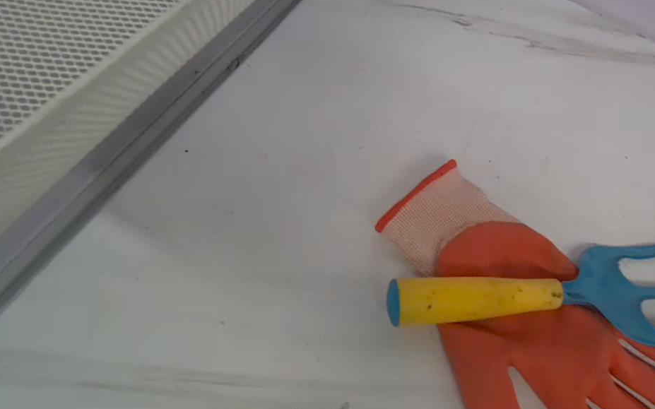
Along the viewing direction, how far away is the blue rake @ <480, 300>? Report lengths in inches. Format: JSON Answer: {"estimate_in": 9.8}
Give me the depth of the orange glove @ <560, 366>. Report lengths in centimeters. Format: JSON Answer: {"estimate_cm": 23.7}
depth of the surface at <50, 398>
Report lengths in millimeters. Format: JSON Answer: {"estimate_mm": 260}
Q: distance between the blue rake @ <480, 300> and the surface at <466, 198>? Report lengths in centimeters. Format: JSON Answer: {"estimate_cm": 7.2}
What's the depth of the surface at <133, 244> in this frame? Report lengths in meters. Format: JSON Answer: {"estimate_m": 0.304}
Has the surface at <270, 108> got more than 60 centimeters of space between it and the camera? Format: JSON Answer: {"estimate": false}
